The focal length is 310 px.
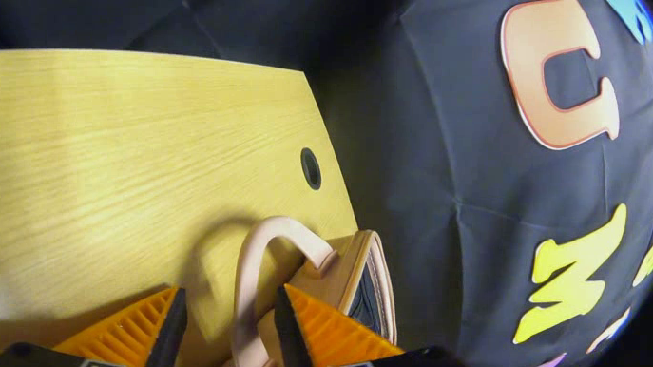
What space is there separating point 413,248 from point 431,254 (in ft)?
0.11

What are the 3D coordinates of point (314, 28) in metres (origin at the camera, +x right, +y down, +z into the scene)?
(-0.005, -0.249, 0.383)

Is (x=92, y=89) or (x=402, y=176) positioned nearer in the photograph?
(x=92, y=89)

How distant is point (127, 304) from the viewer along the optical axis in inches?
3.50

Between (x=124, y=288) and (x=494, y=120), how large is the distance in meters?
0.46

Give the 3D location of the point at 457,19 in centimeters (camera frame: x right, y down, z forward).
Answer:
(20.5, -24.6, 33.9)

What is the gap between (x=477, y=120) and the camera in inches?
15.30

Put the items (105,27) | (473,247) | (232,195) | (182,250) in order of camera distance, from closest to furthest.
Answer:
(182,250) < (232,195) < (105,27) < (473,247)

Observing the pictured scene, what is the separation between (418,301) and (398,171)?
0.951 feet

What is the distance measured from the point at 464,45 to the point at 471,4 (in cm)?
7.6

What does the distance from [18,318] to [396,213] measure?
46.1 cm

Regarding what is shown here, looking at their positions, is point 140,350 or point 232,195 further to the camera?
point 232,195

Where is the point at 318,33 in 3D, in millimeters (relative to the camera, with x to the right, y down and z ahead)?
(2, -242, 387)

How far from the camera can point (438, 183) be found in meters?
0.43

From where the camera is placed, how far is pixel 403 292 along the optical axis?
1.692 feet

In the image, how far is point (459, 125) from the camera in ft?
1.30

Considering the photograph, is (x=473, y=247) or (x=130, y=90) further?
(x=473, y=247)

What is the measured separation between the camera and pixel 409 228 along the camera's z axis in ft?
1.54

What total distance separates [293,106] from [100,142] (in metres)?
0.24

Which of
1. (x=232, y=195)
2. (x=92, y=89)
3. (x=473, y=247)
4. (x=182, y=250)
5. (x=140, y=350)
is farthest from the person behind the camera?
(x=473, y=247)

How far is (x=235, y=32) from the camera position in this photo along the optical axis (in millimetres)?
391

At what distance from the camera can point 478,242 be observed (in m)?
0.45

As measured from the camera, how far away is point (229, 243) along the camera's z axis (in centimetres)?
16.0
